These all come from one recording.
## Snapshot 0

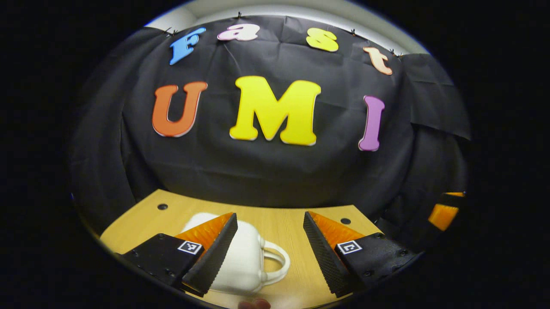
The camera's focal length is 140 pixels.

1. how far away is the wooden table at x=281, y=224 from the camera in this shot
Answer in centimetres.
Close to 48.1 centimeters.
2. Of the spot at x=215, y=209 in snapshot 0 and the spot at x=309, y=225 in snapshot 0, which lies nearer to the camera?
the spot at x=309, y=225 in snapshot 0
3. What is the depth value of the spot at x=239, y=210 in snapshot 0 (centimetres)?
About 53.9 centimeters from the camera.
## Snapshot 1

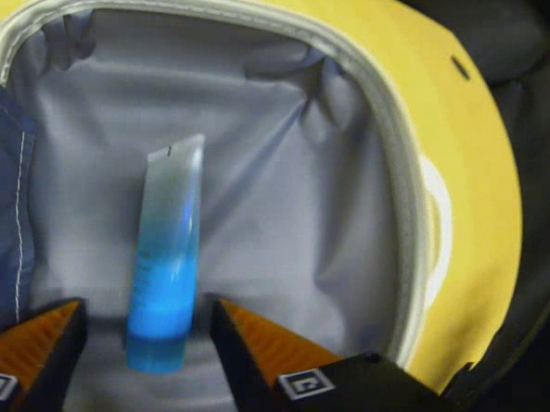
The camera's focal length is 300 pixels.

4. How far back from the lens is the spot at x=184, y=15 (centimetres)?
Close to 12.0 centimeters.
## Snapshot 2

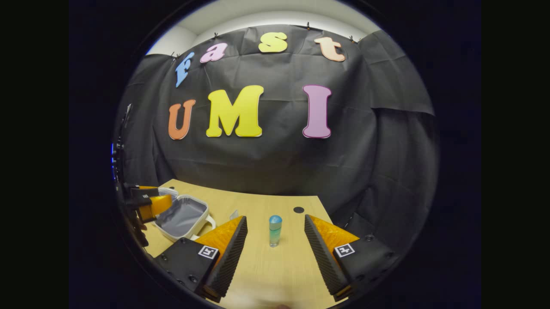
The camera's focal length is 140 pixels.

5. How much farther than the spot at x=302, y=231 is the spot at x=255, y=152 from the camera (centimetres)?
About 26.5 centimeters further away.
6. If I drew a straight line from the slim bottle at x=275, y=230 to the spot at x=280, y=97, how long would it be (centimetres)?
About 70.7 centimeters.
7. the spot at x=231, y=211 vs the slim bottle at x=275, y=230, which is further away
I think the spot at x=231, y=211.
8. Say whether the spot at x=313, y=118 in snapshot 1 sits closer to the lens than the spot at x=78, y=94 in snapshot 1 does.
nope
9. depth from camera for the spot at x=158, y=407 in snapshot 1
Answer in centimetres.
Around 12.4 centimeters.
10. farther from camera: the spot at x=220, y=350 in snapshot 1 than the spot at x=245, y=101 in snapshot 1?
nope
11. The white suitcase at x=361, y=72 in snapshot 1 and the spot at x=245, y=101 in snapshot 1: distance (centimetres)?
7.9 centimeters or so.
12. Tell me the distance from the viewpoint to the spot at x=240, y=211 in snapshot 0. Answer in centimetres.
Roughly 53.1 centimeters from the viewpoint.
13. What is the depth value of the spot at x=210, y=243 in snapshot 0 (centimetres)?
It's 7.5 centimeters away.
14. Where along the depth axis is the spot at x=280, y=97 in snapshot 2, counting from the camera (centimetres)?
68.0 centimeters from the camera.
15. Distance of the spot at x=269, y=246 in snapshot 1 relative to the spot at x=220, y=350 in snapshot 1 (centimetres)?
About 7.3 centimeters.
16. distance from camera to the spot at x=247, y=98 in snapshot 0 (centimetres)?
The spot at x=247, y=98 in snapshot 0 sits about 46.6 centimeters away.
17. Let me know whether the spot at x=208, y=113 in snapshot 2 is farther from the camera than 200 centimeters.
nope
